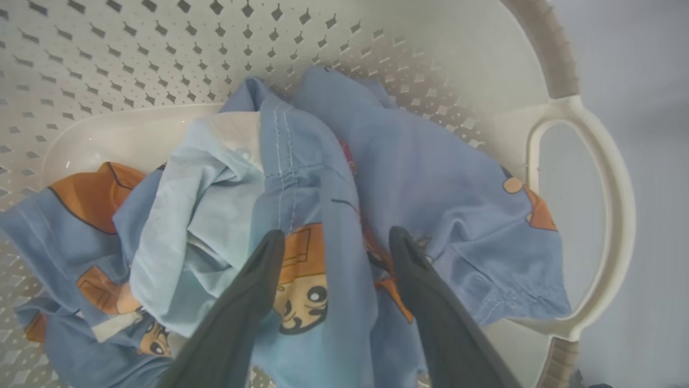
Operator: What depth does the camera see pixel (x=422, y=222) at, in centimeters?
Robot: It's roughly 12.9 centimeters from the lens.
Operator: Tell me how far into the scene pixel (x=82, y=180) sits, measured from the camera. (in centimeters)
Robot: It's 16.1 centimeters away.
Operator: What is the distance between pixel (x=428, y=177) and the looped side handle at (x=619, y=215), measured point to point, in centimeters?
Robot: The distance is about 8.2 centimeters.
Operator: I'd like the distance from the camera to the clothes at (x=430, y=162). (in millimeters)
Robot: It's about 130 millimeters away.
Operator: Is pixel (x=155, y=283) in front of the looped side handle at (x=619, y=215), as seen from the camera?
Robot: no
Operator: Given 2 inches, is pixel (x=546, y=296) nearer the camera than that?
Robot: no
